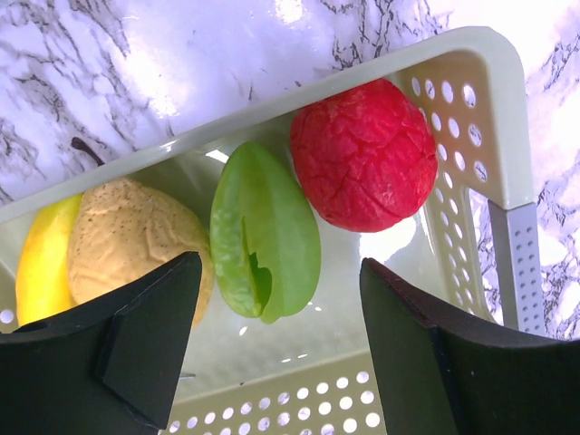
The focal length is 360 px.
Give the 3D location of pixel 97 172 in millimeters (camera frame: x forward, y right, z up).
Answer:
(129, -72, 18)

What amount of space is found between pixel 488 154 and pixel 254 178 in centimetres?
9.6

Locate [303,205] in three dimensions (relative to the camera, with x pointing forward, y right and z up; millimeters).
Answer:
(173, 5, 8)

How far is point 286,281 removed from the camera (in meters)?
0.179

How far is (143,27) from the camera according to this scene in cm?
17.3

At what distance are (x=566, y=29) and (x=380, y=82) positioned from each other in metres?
0.113

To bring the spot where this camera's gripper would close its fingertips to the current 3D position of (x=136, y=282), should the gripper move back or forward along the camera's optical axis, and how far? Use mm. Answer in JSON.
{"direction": "back", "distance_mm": 40}

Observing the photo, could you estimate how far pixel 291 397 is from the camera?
26.0 cm

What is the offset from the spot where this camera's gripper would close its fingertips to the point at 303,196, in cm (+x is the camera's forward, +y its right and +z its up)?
(2.4, 1.2, 3.1)

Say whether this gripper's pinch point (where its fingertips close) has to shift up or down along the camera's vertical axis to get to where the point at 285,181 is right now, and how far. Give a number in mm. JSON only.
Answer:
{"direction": "up", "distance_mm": 38}

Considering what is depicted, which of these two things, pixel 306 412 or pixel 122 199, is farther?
pixel 306 412

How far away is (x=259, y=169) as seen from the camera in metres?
0.165

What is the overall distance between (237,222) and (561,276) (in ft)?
0.755

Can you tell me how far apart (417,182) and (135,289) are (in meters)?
0.115

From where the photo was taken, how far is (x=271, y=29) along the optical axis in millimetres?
174

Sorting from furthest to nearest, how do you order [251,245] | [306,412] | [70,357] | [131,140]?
[306,412] > [131,140] > [251,245] > [70,357]

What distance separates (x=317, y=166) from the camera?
0.152 metres

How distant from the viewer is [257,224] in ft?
0.547

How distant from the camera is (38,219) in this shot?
18.2 centimetres

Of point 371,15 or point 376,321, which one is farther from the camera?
point 371,15

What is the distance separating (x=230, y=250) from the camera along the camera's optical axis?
0.555ft

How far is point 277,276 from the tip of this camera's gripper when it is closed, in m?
0.030

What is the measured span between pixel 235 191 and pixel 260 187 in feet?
0.039

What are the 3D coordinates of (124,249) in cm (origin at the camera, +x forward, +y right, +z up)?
(15.2, -7.2, -1.2)

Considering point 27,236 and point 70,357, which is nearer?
point 70,357

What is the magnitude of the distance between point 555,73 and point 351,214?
0.466ft

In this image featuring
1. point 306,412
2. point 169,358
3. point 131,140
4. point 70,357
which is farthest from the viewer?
point 306,412
